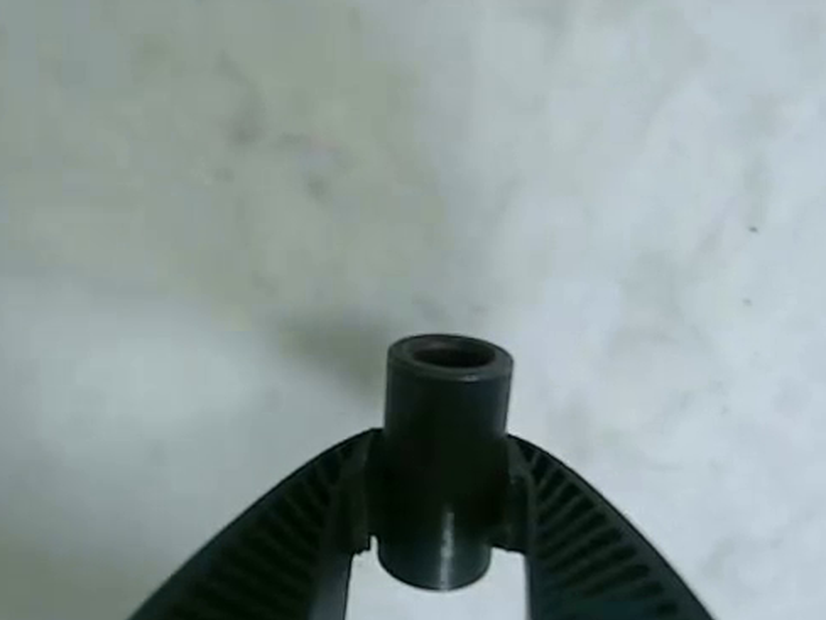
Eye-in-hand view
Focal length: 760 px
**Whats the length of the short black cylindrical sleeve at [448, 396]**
4.2 cm.

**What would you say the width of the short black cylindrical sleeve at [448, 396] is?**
2.0 cm.

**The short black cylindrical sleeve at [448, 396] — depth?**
11.2 cm.

